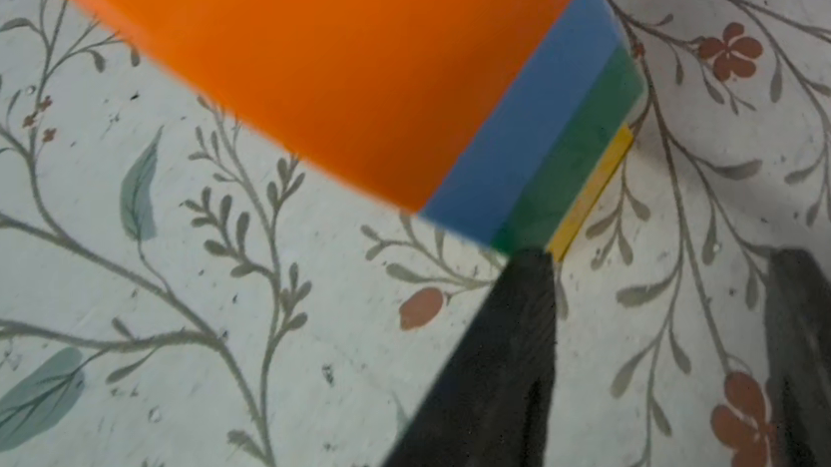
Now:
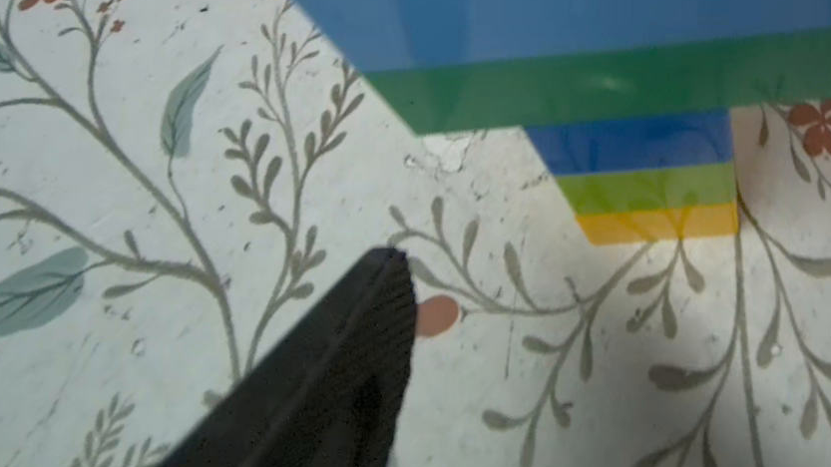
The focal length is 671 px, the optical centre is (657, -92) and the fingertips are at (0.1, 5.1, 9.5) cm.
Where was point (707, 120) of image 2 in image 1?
[629, 74]
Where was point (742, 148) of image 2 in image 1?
[662, 89]
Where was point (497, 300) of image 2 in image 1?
[475, 278]
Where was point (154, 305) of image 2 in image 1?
[159, 375]
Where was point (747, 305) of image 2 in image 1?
[688, 219]
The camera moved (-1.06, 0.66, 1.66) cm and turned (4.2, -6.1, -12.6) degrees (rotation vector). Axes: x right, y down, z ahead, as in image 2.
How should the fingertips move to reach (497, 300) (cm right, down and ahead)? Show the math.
In image 1: (475, 278)
Lens distortion: small, but non-square pixels can throw off triangulation
Depth ≈ 13.9 cm
Right of the camera ≈ -3.3 cm
Down from the camera ≈ 7.6 cm
From the fingertips = (right, down, depth) - fingertips = (-3.3, 7.6, 13.9) - (0.1, 5.1, 9.5) = (-3.4, 2.5, 4.4) cm
If I closed now, would that point be between the fingertips? no
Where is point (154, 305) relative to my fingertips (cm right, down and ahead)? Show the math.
In image 1: (159, 375)
Lens distortion: small
Corrected for the turn = (159, 375) rotated by (-4.2, 6.1, 12.6) degrees = (153, 299)
Parallax in y = 299 - 305 = -6 px, too small to triangulate
Depth ≈ 14.6 cm
Right of the camera ≈ -11.0 cm
Down from the camera ≈ 8.1 cm
From the fingertips = (right, down, depth) - fingertips = (-11.0, 8.1, 14.6) - (0.1, 5.1, 9.5) = (-11.1, 3.0, 5.1) cm
If I closed now, would that point be between the fingertips? no
